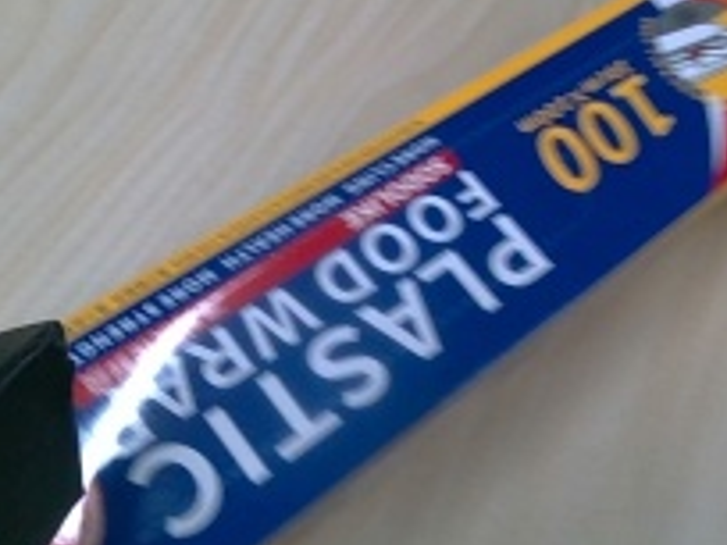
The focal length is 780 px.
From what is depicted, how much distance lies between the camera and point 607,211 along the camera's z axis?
0.16m

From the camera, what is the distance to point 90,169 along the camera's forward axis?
20.4cm

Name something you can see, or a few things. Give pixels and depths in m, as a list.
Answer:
- box (379, 304): 0.140 m

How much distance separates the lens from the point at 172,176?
8.12 inches

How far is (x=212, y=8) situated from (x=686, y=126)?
14.1 centimetres

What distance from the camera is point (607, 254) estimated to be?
0.15 meters

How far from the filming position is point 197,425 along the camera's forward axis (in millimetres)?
127

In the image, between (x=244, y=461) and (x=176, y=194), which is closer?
(x=244, y=461)

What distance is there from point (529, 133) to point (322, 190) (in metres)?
0.05

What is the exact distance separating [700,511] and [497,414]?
0.177 feet

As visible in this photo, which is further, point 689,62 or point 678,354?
point 678,354

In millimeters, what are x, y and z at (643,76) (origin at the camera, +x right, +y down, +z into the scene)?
(62, -43, 175)

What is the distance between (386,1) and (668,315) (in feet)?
0.42

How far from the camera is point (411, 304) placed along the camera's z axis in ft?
0.46

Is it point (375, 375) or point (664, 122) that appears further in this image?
point (664, 122)

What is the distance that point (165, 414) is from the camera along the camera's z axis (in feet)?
0.42

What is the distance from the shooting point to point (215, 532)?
0.403 ft

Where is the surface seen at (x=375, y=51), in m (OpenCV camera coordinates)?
(0.004, -0.067, 0.238)
